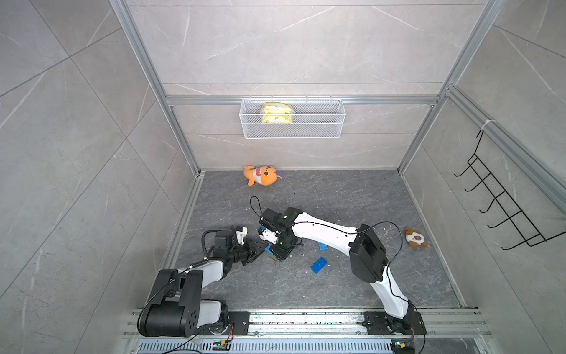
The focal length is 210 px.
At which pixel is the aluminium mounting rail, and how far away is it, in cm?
(277, 320), 77.4 cm
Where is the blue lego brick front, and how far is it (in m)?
(319, 264), 0.868 m
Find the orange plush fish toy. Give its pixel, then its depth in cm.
(266, 175), 108.5 cm
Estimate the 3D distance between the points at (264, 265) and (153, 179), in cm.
58.5
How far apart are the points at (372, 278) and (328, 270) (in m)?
0.37
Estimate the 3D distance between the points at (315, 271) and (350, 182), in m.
0.54
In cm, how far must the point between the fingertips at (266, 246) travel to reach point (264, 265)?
7.8
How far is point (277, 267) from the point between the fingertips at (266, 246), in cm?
9.6
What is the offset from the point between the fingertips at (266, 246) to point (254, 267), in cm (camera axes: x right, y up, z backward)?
-4.7, -8.5, 0.0
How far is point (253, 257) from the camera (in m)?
0.81
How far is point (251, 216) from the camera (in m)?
1.03
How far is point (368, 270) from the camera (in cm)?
51.4
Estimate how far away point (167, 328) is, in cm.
41.6
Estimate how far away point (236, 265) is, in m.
0.89
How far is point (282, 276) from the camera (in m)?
0.86
